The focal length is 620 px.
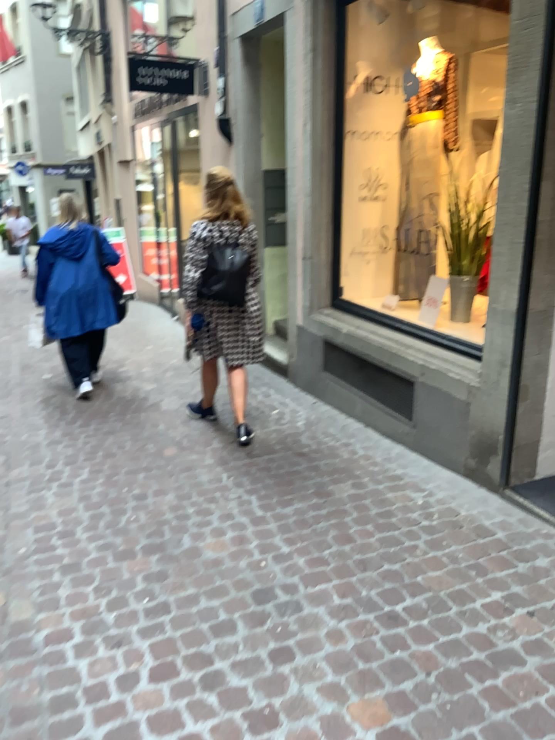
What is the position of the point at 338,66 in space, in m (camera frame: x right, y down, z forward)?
(0.42, -1.99, 4.17)

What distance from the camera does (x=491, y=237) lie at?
2785 mm

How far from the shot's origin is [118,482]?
10.8 feet

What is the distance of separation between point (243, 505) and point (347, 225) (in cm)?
244

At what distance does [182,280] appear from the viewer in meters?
3.62

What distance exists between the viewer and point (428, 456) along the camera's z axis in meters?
3.37

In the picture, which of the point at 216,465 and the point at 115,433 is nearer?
the point at 216,465

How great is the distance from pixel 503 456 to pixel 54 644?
2.00 meters

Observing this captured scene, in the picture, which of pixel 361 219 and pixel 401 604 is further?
pixel 361 219

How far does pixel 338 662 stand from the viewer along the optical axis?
6.26 feet

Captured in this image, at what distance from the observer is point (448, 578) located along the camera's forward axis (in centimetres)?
230

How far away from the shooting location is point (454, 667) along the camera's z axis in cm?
186

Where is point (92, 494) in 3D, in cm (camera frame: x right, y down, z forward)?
(-94, 67, 316)

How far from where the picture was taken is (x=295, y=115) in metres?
4.17

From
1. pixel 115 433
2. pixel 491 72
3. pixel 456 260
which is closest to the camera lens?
pixel 456 260

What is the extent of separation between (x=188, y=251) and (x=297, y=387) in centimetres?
161

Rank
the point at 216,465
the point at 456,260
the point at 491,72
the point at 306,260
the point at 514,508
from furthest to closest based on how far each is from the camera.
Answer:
1. the point at 491,72
2. the point at 306,260
3. the point at 456,260
4. the point at 216,465
5. the point at 514,508

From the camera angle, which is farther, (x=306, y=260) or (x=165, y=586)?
(x=306, y=260)

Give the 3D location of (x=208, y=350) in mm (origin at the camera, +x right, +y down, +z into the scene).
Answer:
(-414, -73, 3768)

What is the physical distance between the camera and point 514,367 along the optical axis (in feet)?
8.84

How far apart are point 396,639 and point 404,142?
3111 mm

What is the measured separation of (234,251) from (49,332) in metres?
2.00

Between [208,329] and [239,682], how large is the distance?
2216 mm
